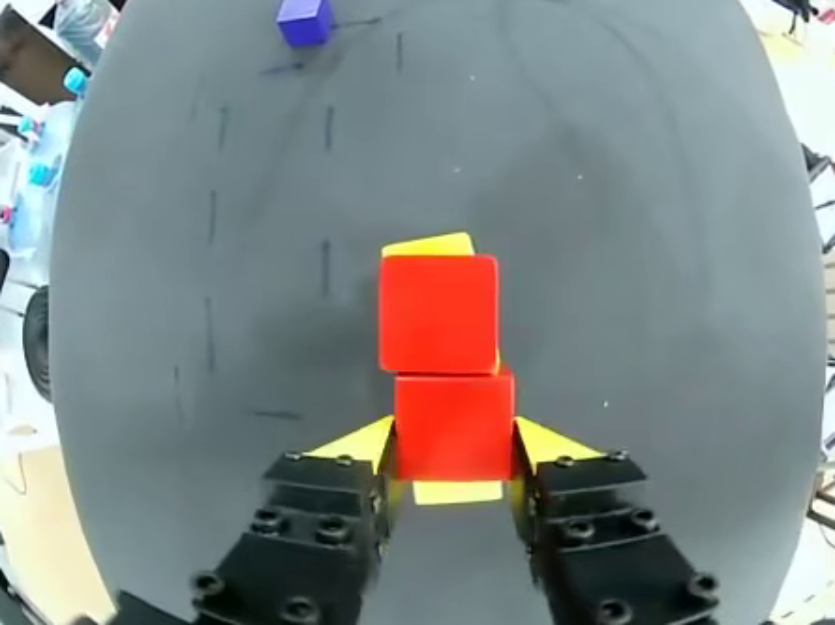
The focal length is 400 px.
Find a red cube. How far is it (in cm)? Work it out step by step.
Pixel: (438, 301)
Edge pixels: (379, 315), (498, 315)
Apparent size = 498 - 379 = 119 px
Actual size ≈ 2.9 cm
Distance = focal length * actual size / apparent size = 400 * 2.9 / 119 = 9.7 cm
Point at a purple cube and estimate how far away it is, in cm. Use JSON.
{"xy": [304, 19], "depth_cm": 21.4}
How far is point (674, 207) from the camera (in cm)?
22.6
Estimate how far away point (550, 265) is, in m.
0.22
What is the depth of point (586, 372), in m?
0.21
